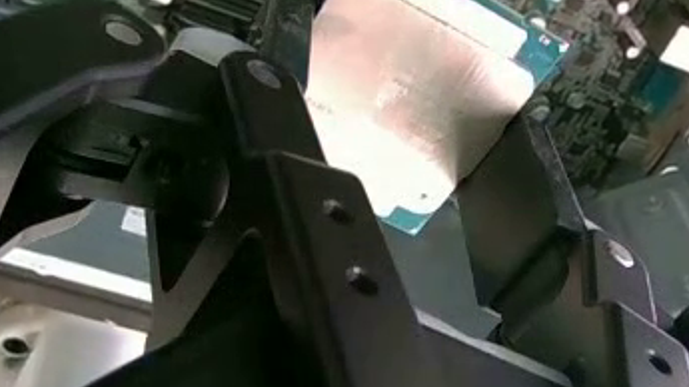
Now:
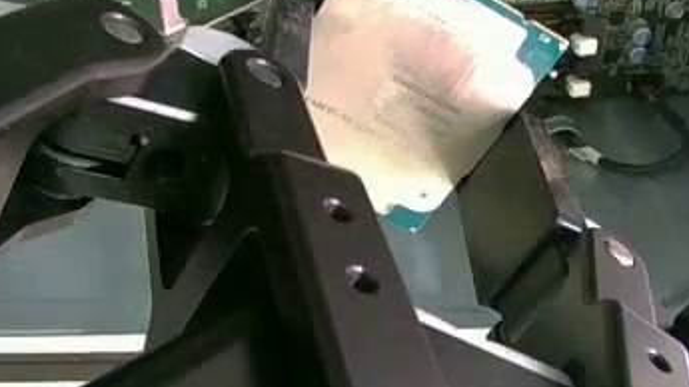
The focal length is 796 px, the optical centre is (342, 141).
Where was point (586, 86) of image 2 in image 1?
hidden
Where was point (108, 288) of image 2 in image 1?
out of view
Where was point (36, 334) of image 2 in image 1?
out of view
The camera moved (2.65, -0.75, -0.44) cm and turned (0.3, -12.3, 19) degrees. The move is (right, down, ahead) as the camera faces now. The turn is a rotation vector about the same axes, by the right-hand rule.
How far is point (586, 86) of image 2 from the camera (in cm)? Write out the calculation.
Match in image 1: hidden, so can't triangulate
Depth ≈ 33.7 cm
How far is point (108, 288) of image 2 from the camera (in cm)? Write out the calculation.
Match in image 1: out of view, so can't triangulate
Depth ≈ 26.0 cm
